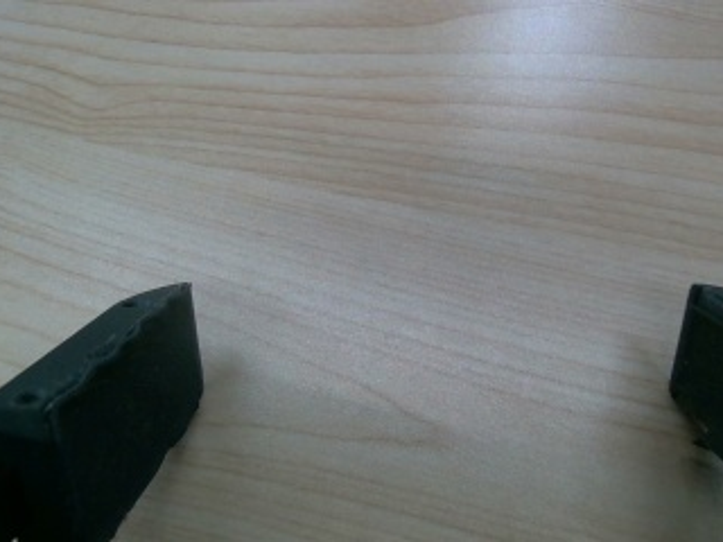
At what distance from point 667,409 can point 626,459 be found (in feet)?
0.045

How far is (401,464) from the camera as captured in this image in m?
0.092

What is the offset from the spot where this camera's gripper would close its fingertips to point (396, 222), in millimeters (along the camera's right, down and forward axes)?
(-8, -18, 4)

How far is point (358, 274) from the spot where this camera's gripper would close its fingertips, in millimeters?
18

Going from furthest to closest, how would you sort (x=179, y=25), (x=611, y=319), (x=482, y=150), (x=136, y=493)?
(x=179, y=25)
(x=482, y=150)
(x=611, y=319)
(x=136, y=493)

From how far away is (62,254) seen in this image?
0.383ft

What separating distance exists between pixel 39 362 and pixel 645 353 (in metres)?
0.105

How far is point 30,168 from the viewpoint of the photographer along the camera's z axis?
0.420 feet

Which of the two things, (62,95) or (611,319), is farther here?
(62,95)

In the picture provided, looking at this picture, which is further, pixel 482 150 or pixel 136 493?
pixel 482 150

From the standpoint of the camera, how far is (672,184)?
0.380 ft

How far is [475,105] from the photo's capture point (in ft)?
0.426

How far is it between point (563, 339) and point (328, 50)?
0.335 ft

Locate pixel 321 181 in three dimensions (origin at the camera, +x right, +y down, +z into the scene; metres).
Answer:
(-0.009, -0.022, 0.121)

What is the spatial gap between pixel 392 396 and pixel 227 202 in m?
0.061

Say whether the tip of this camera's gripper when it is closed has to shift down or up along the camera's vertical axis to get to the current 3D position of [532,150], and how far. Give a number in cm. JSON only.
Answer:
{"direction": "up", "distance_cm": 3.7}

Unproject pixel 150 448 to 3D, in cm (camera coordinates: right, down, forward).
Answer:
(-3.1, 2.6, 7.4)

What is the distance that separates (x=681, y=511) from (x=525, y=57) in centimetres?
11.8

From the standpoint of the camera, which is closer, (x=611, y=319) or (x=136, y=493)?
(x=136, y=493)

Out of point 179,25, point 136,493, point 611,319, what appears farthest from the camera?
point 179,25

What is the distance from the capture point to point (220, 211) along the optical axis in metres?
0.119

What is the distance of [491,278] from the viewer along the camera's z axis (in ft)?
0.353

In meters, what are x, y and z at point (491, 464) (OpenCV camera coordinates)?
(0.025, 0.036, 0.091)

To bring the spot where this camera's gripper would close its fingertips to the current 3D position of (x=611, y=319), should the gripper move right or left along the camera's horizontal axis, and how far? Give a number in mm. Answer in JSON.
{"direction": "right", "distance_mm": 37}

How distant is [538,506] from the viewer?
0.286 ft

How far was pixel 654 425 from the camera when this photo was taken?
0.092 m
